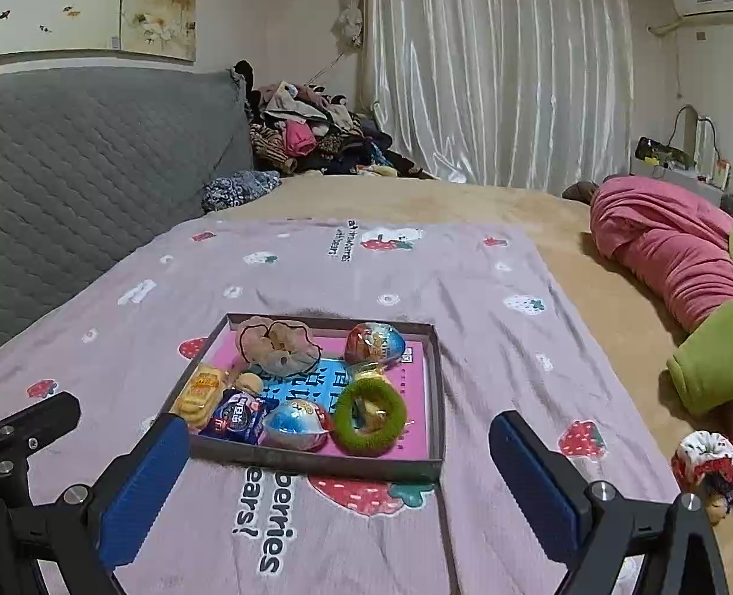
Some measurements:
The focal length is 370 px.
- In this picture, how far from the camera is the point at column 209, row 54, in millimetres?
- 1543 millimetres from the camera.
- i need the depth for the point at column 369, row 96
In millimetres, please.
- Roughly 2342 millimetres.
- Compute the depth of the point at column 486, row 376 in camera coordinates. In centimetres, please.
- Looks like 44.7 centimetres.
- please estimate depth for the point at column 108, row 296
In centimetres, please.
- Around 60.0 centimetres.
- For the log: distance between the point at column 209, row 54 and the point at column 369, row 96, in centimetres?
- approx 119.0 centimetres
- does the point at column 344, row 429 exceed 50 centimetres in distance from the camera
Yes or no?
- no
